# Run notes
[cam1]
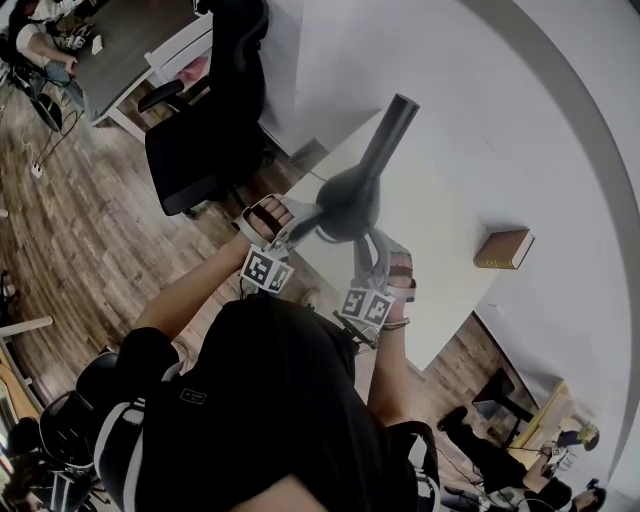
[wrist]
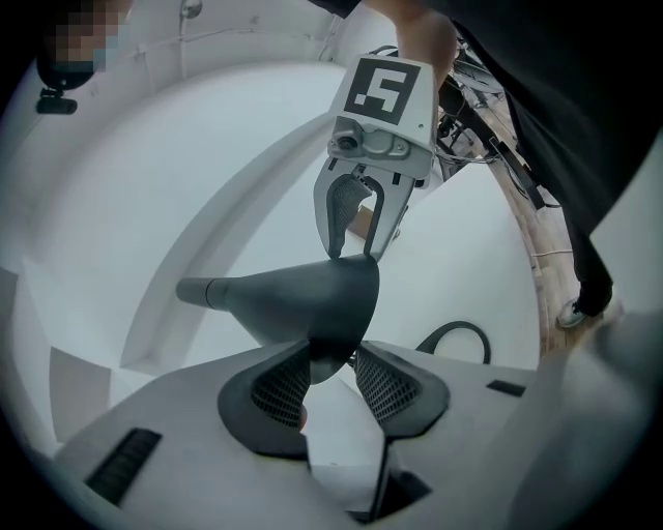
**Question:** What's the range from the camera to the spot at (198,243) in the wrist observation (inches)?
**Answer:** 18.9 inches

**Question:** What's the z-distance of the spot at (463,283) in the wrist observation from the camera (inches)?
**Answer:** 13.1 inches

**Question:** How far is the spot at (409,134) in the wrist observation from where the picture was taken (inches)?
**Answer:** 3.8 inches

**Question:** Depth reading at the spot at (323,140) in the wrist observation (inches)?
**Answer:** 37.8 inches

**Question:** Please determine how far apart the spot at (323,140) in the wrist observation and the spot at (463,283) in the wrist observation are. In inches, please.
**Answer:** 47.6 inches

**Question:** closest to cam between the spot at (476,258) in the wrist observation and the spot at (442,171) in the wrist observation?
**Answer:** The spot at (476,258) in the wrist observation

